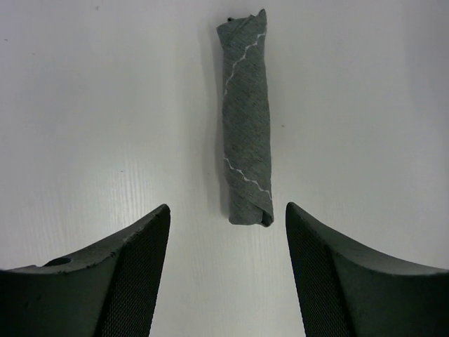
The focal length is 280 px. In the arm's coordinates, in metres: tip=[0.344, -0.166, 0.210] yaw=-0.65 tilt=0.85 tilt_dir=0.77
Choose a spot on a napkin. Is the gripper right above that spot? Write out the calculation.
Napkin: pixel (247, 119)
Spot straight below the gripper: (199, 178)
Offset right in the picture ≈ 0.051 m
Offset up in the picture ≈ 0.069 m
Picture right, in the arm's axes = (cos(yaw), sin(yaw)) = (cos(-0.65), sin(-0.65)) = (0.796, -0.605)
Picture up, in the arm's axes = (-sin(yaw), cos(yaw)) = (0.605, 0.796)
Move = offset right * picture right + offset up * picture up = 0.051 * (0.796, -0.605) + 0.069 * (0.605, 0.796) = (0.082, 0.024) m
Goal = tip + move = (0.344, -0.166) + (0.082, 0.024) = (0.426, -0.142) m
Distance to move = sqrt(0.082^2 + 0.024^2) = 0.085 m
Lined up (within 0.02 m)? 0.085 >= 0.02, so no
